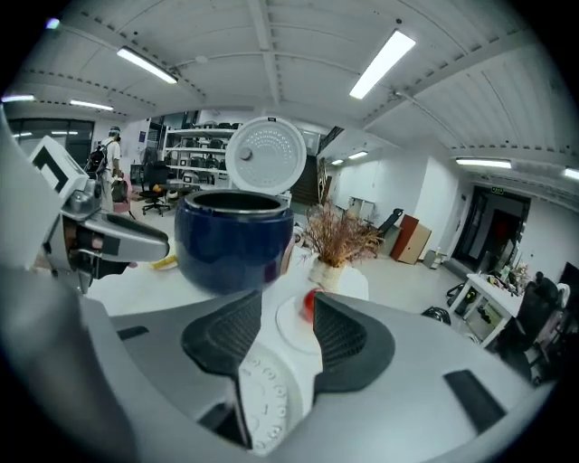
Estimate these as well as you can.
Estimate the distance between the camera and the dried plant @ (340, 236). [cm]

31.1 cm

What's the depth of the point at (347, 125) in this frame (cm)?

255.0 cm

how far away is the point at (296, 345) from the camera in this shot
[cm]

21.1 cm

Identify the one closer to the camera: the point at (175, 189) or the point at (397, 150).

the point at (175, 189)

